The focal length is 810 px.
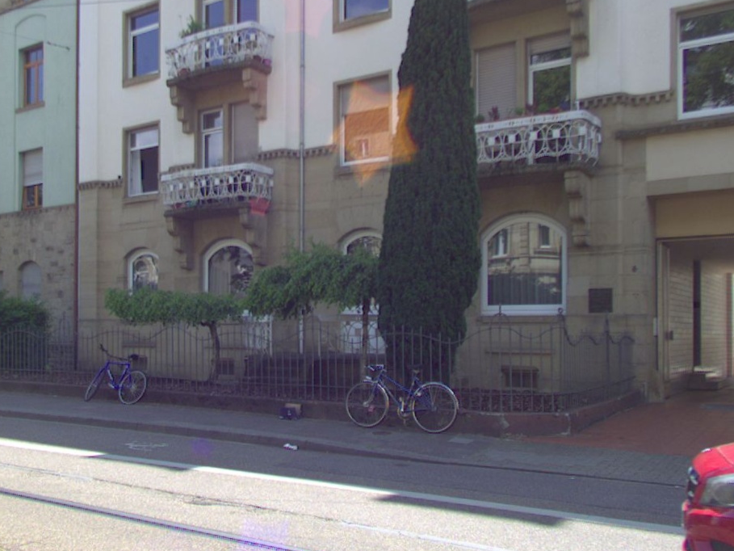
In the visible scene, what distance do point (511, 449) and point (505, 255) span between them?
7.91 m

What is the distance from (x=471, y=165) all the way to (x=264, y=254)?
8426 millimetres

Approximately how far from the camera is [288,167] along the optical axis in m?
20.4

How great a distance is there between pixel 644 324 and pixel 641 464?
7.01 m

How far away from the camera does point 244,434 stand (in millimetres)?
11206

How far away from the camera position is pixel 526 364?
17033mm

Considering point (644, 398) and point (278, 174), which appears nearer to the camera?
point (644, 398)

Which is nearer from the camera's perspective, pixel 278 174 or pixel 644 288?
pixel 644 288

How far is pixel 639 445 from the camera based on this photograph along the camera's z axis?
11.1 m

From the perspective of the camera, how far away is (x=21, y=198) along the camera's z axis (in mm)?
25994

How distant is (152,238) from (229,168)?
175 inches

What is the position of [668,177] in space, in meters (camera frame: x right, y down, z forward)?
(5.49, -1.76, 16.40)

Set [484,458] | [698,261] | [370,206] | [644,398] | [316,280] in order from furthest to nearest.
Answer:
[698,261] → [370,206] → [644,398] → [316,280] → [484,458]

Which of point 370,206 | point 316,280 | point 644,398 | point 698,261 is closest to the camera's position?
point 316,280

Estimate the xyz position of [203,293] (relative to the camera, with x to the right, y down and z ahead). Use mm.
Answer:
(-3887, 410, 18895)

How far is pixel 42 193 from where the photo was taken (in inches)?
1079

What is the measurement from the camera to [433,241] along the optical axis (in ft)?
41.7

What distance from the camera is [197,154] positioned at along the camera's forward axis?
2183cm

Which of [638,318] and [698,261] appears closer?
[638,318]

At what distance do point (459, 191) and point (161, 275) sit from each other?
12.3 meters

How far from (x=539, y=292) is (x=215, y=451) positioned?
9.64m

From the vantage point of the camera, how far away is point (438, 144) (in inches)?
503

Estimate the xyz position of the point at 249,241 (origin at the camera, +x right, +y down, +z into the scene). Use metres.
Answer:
(-2.97, -0.83, 20.09)
